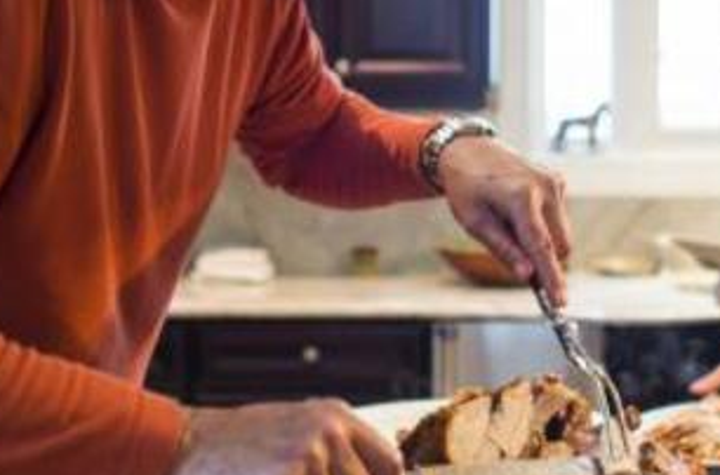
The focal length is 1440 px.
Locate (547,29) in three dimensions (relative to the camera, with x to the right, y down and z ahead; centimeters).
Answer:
(50, -56, 385)

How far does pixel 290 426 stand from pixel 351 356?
2279mm

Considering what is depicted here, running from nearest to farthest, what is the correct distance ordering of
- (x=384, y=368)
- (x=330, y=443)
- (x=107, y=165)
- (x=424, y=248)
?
(x=330, y=443) < (x=107, y=165) < (x=384, y=368) < (x=424, y=248)

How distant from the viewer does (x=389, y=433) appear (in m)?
1.50

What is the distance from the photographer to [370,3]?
135 inches

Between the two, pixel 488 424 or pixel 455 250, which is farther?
pixel 455 250

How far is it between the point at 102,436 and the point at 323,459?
13cm

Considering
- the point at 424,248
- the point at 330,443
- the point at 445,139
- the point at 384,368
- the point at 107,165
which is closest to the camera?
the point at 330,443

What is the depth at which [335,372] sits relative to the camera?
123 inches

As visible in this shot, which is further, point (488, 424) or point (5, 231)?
point (488, 424)

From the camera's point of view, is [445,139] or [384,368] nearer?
[445,139]

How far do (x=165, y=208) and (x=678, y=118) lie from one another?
2.98 metres

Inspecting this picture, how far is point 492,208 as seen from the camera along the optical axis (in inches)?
49.9

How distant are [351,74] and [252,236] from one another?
1.84 feet

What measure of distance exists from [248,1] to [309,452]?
511 millimetres

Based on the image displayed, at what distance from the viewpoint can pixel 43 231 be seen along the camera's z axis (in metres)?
0.98

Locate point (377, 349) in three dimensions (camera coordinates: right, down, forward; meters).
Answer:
(0.04, 0.24, 3.11)

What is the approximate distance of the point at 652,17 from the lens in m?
3.85

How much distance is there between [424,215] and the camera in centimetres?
376

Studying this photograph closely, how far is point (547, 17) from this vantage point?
12.6 feet

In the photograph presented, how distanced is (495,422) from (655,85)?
284cm

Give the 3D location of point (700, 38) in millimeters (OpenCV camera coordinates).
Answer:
(932, -544, 3901)

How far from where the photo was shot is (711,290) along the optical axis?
330cm
